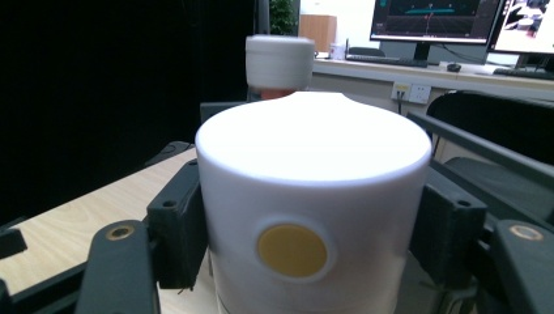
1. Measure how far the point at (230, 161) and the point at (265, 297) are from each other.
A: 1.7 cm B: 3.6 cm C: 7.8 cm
B
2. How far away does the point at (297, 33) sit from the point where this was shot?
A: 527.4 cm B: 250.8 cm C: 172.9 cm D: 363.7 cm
D
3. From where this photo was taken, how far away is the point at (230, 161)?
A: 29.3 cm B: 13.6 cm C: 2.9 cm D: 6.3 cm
D
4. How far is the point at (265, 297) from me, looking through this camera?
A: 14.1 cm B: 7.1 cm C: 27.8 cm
B
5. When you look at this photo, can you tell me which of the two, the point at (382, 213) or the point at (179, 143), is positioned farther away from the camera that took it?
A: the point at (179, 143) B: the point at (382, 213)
A
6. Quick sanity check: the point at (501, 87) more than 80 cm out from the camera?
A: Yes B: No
A
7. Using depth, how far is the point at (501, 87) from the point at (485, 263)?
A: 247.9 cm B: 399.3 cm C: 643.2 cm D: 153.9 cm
D
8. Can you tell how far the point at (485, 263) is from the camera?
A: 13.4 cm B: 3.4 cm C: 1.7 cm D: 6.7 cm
D
